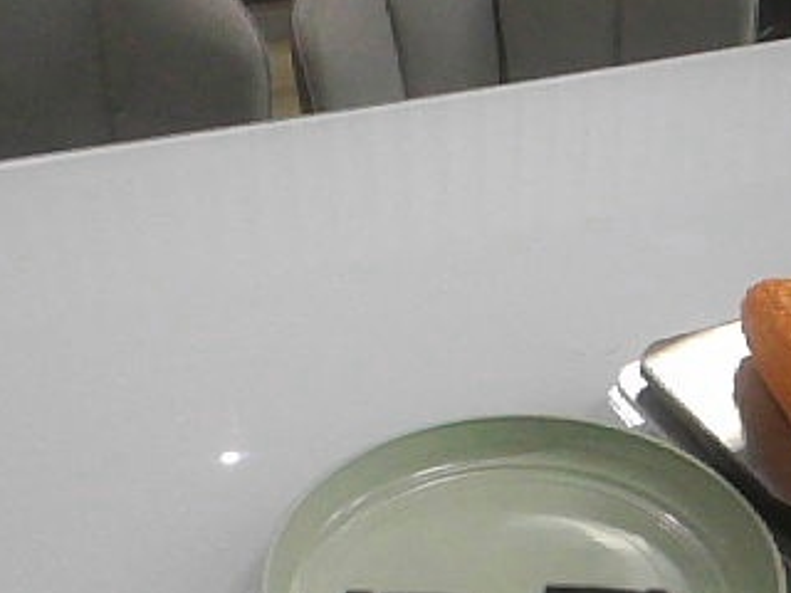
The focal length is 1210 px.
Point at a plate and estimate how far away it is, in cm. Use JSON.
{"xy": [510, 507], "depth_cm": 52.5}
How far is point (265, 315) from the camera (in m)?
0.68
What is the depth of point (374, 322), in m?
0.68
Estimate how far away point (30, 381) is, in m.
0.63
